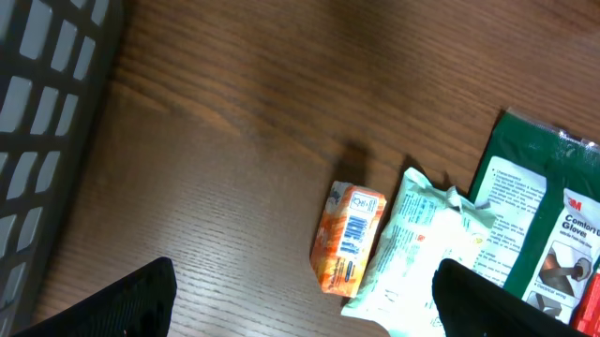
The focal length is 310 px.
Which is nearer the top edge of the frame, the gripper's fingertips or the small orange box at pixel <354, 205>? the small orange box at pixel <354, 205>
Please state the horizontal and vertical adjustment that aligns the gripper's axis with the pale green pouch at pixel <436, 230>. right: 10.4 centimetres, down: 7.4 centimetres
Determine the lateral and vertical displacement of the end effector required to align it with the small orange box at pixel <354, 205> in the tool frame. right: 3.5 centimetres, down: 4.0 centimetres
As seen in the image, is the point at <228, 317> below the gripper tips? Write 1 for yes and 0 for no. 1
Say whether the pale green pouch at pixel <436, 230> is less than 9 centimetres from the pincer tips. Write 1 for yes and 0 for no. 0
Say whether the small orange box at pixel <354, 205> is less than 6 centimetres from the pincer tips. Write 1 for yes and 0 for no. 0
